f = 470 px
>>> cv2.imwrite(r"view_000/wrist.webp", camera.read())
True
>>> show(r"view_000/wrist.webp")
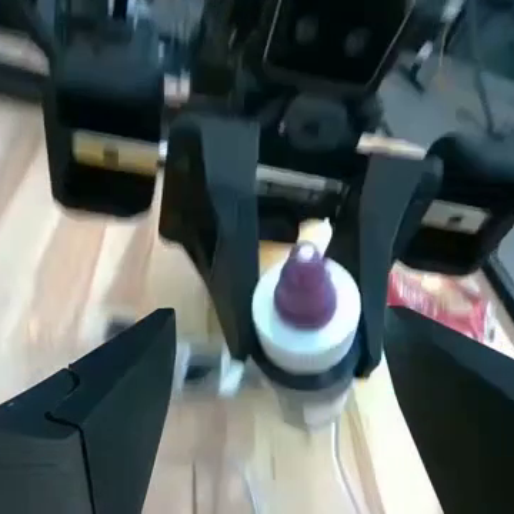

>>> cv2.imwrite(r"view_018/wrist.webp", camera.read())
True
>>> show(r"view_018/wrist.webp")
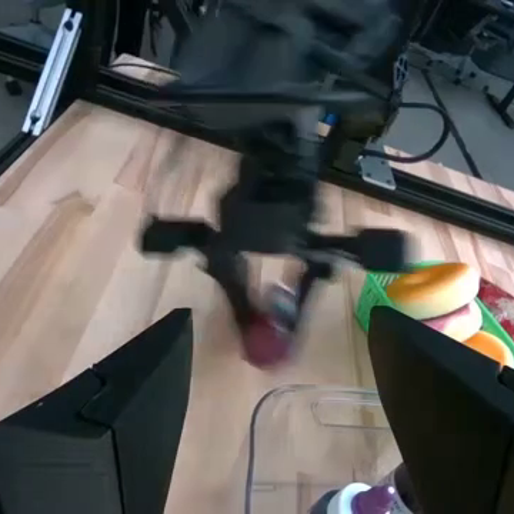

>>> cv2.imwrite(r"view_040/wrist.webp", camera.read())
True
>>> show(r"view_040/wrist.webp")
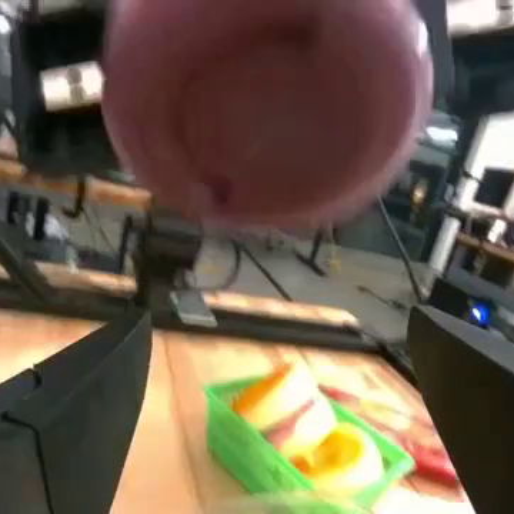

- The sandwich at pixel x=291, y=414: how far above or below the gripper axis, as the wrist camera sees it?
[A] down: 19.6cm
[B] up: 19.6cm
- [A] down: 19.6cm
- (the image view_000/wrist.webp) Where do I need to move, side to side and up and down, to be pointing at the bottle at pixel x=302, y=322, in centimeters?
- Right: 0.2cm, then up: 0.2cm
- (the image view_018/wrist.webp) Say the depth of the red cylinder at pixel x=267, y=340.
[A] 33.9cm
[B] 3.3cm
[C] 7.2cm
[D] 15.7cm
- [A] 33.9cm
